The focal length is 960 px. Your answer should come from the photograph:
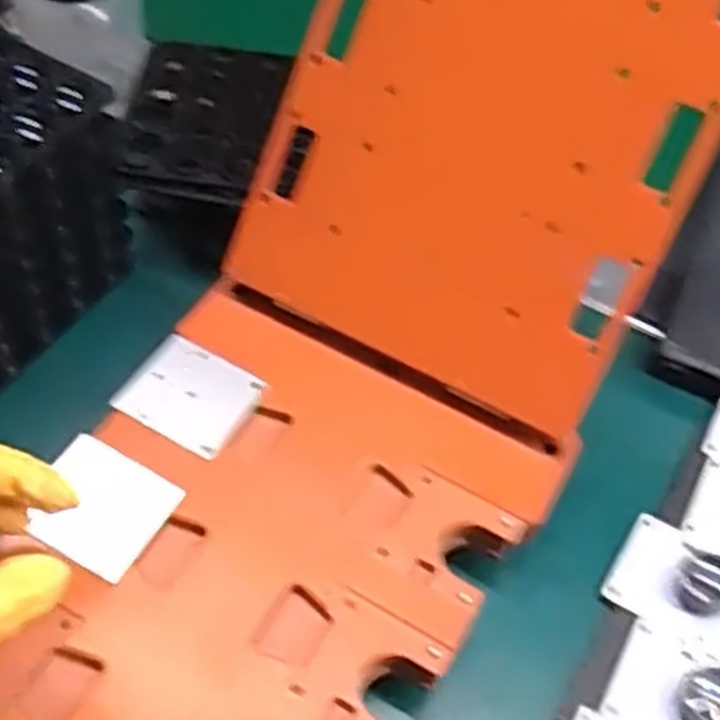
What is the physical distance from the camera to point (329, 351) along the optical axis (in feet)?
1.33

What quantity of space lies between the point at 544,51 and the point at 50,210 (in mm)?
209

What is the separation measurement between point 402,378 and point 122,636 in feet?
0.49

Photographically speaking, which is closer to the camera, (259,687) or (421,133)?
(259,687)

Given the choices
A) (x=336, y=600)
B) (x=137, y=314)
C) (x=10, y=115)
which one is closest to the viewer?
(x=336, y=600)

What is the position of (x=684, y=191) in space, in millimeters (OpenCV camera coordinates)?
(117, -61, 349)

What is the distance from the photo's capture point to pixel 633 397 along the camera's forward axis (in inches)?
17.56

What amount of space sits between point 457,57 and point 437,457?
155 millimetres

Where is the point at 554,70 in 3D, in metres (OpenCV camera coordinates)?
(0.072, -0.108, 0.359)

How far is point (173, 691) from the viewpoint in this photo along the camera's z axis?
32.1 centimetres

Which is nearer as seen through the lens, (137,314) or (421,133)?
(421,133)

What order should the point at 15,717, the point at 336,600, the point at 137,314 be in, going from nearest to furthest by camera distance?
the point at 15,717 < the point at 336,600 < the point at 137,314

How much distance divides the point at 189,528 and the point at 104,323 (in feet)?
0.47

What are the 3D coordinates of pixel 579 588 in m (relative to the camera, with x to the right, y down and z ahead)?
(0.087, 0.091, 0.387)

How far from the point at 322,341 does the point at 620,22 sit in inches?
6.65

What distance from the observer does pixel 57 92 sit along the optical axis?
0.39m

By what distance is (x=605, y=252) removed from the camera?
363 millimetres

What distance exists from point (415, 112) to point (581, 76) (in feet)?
0.21

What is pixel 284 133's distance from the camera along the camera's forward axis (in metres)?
0.40

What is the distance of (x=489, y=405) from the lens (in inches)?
15.06

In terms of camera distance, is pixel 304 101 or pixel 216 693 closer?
pixel 216 693

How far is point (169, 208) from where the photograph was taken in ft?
1.60

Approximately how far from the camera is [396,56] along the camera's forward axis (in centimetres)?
37.0
